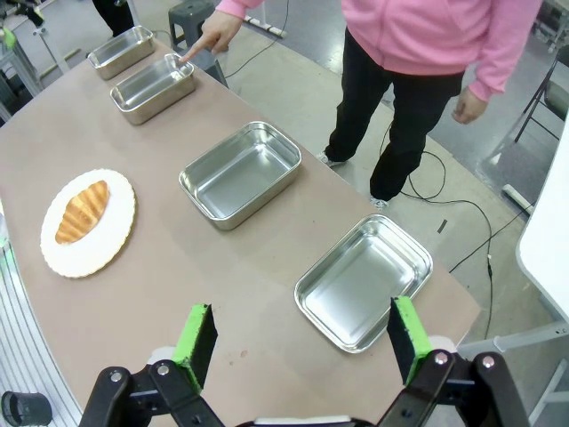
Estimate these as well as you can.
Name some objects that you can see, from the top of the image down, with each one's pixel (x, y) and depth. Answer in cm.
1. rectangular metal tray: [120, 52], 78.4 cm
2. gray plastic stool: [204, 60], 143.4 cm
3. rectangular metal tray: [158, 85], 69.1 cm
4. rectangular metal tray: [231, 181], 55.8 cm
5. croissant: [83, 212], 49.4 cm
6. white table: [541, 250], 48.0 cm
7. white plate: [88, 255], 49.1 cm
8. rectangular metal tray: [348, 293], 46.3 cm

